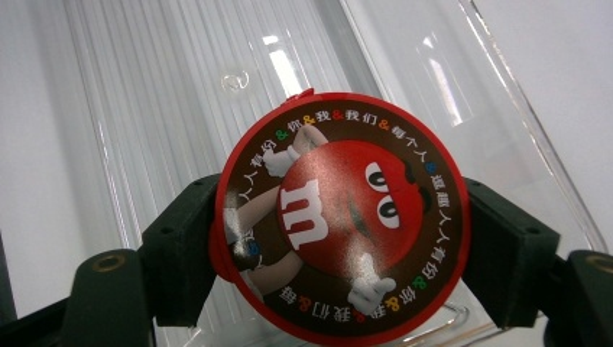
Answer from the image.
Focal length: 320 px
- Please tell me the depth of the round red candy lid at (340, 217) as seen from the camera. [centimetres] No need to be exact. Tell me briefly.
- 7 centimeters.
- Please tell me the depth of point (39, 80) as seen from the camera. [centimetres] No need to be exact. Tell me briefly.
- 17 centimeters.
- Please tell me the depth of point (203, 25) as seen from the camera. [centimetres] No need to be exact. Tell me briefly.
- 18 centimeters.
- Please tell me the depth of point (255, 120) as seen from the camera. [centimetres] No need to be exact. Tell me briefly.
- 17 centimeters.
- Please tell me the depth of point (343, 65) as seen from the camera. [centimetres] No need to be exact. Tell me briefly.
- 17 centimeters.
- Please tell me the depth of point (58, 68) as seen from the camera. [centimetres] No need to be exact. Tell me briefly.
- 17 centimeters.
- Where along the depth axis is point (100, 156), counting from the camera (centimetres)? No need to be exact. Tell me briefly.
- 16 centimeters, roughly.
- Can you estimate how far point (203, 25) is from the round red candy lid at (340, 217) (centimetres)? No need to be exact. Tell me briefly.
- Best guess: 16 centimeters.
